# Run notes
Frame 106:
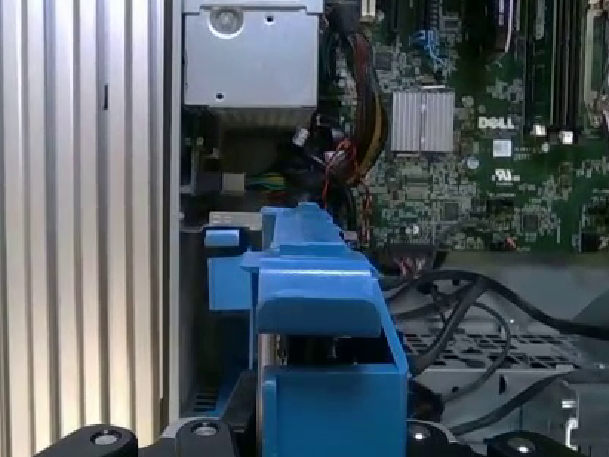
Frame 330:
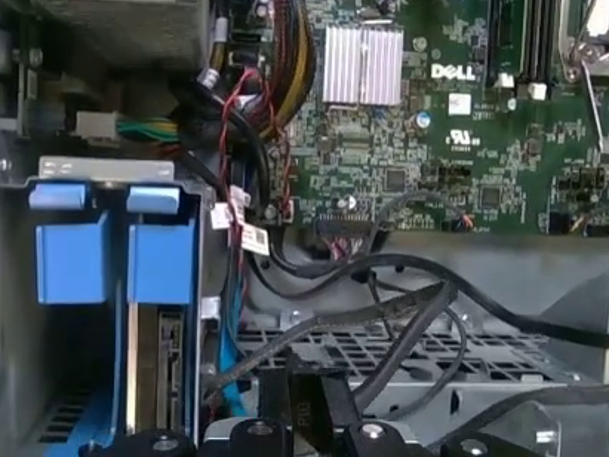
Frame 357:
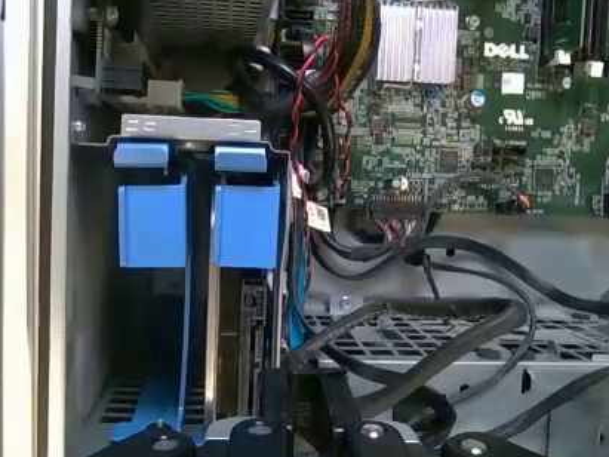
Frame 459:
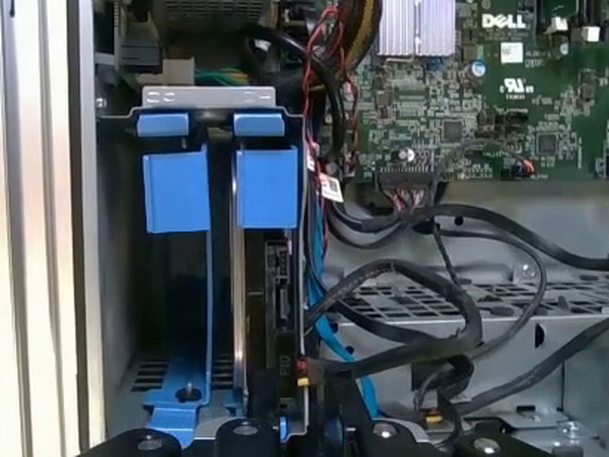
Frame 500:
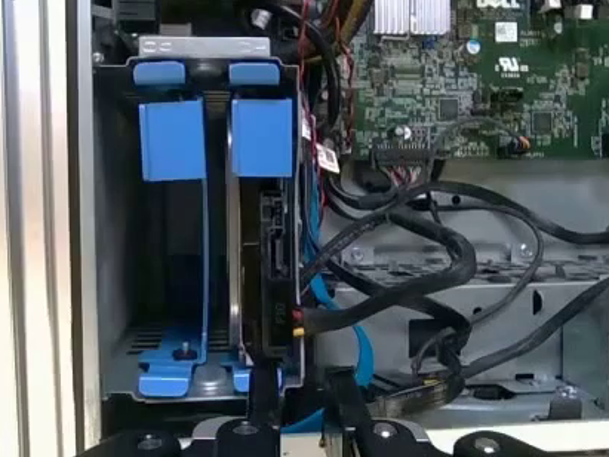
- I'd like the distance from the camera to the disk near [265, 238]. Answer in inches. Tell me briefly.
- 8.0 inches from the camera.
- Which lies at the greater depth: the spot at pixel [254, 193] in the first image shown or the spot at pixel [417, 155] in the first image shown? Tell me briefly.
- The spot at pixel [417, 155] in the first image shown is further away.
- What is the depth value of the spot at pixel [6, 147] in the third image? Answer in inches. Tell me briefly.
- Close to 12.5 inches.
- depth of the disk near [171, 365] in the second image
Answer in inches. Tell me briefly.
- The camera is 7.9 inches from the disk near [171, 365] in the second image.
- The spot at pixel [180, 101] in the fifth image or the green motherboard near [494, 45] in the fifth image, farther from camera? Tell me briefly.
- The green motherboard near [494, 45] in the fifth image is more distant.
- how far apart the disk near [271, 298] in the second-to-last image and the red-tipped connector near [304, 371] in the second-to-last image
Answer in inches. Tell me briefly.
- I get 1.1 inches.
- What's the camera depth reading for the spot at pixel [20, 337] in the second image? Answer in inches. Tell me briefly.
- Close to 8.5 inches.
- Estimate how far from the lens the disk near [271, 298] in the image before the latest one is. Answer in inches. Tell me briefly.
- It's roughly 8.0 inches from the lens.
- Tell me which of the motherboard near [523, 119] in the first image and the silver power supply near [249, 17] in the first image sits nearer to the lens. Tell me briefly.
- Closer: the silver power supply
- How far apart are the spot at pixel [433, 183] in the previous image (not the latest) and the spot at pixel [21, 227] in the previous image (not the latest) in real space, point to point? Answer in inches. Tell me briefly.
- It's about 9.4 inches.
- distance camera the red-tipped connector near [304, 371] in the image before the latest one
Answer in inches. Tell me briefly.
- Maybe 7.9 inches.
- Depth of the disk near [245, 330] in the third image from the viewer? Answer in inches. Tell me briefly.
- Somewhere near 7.6 inches.
